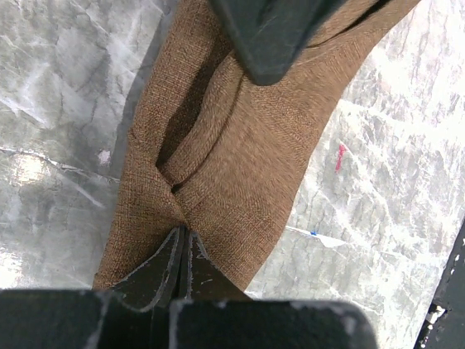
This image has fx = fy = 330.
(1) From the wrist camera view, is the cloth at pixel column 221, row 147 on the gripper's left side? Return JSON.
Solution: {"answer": false}
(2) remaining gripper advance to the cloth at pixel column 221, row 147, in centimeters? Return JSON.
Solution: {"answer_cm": 2.7}
